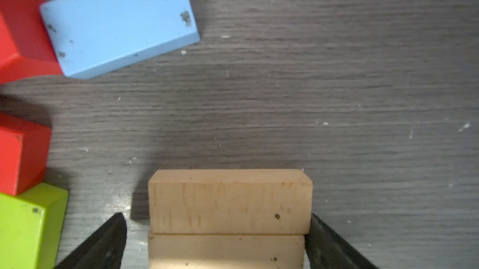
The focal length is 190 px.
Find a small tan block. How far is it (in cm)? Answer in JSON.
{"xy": [185, 257], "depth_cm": 8.5}
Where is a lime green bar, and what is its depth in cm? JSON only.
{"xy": [21, 223], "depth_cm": 9.1}
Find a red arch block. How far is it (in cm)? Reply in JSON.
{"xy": [7, 46], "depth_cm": 6.6}
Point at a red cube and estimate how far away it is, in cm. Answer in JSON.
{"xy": [5, 143], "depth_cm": 8.5}
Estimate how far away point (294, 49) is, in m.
0.088
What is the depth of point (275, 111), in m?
0.092
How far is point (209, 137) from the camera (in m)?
0.096
